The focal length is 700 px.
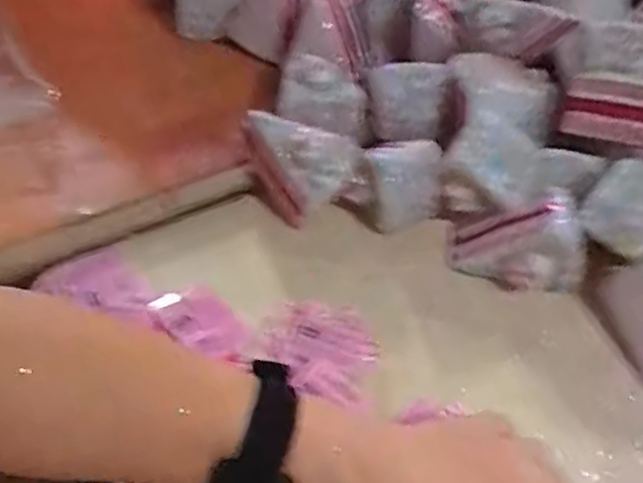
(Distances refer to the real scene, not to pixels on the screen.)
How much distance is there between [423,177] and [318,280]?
11.3 cm

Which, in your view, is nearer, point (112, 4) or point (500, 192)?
point (500, 192)

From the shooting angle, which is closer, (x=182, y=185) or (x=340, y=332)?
(x=340, y=332)

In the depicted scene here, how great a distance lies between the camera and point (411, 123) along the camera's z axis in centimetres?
58.1

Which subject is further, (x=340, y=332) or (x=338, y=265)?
(x=338, y=265)

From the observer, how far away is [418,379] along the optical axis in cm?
47.0

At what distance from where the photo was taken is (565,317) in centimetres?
51.1

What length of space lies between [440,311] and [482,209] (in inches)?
3.46

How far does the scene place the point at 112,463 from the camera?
306mm

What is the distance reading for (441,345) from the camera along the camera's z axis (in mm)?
492

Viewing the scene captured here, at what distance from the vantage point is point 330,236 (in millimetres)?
541

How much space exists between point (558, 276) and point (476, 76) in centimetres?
16.4

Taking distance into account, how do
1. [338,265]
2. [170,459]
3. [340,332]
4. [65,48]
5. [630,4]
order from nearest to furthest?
[170,459], [340,332], [338,265], [630,4], [65,48]

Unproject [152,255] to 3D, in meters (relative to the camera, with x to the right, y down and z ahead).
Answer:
(-0.126, 0.010, 0.516)

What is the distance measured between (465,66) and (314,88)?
12.0cm

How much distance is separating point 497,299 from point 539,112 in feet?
0.506

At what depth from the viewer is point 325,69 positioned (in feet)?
1.826

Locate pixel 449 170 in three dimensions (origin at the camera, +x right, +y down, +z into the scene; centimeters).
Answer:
(9.6, -5.4, 53.2)

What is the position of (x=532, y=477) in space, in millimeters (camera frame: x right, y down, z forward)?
(106, 119, 361)

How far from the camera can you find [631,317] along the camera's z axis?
0.501m

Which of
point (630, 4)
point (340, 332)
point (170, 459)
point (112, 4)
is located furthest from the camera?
point (112, 4)

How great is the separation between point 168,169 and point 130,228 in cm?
5.8

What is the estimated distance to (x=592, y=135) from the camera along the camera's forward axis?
0.549 m
